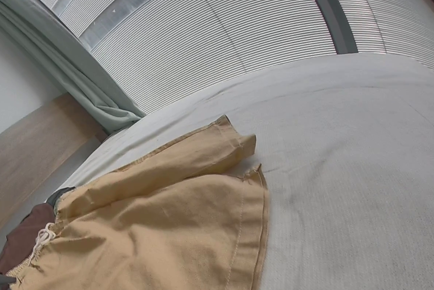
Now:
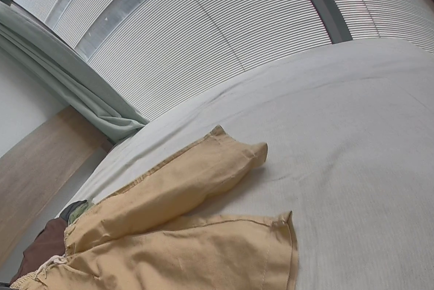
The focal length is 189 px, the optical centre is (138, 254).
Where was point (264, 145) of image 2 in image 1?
[252, 136]
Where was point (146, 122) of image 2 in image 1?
[143, 115]
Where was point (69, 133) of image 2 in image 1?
[64, 120]
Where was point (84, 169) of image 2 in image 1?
[75, 157]
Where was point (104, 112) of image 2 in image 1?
[101, 102]
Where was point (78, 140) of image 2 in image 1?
[72, 128]
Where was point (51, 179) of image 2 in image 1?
[42, 165]
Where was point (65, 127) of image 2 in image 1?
[60, 113]
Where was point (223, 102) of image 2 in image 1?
[221, 100]
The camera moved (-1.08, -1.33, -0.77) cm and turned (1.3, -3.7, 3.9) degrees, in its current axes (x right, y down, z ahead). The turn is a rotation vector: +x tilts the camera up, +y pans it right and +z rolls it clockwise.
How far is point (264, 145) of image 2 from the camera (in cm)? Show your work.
In image 1: (252, 136)
Lens distortion: too large to triangulate
Estimated depth ~ 17.9 cm
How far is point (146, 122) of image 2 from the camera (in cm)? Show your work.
In image 1: (143, 115)
Lens distortion: too large to triangulate
Estimated depth ~ 112.5 cm
